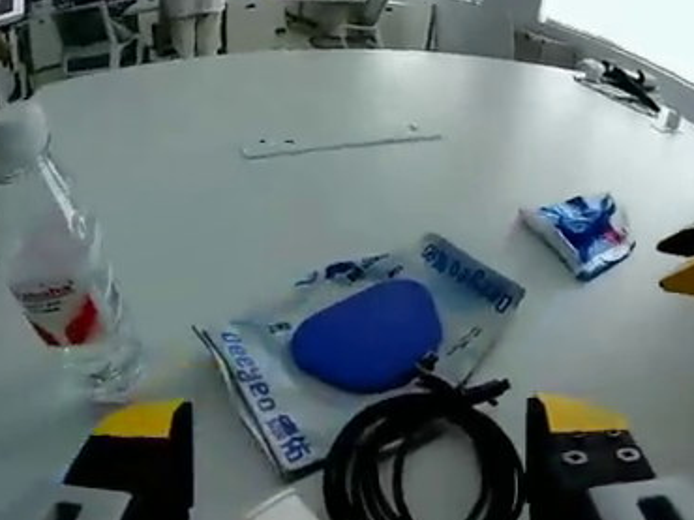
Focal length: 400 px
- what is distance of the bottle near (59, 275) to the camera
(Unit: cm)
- About 13.8 cm.
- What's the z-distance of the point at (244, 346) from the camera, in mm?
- About 234 mm.
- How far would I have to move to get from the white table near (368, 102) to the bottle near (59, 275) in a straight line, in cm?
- About 60.1 cm.
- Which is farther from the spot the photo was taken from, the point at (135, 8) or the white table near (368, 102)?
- The point at (135, 8).
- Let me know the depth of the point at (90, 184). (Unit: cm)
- About 38.3 cm.
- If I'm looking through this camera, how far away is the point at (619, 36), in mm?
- About 1782 mm.
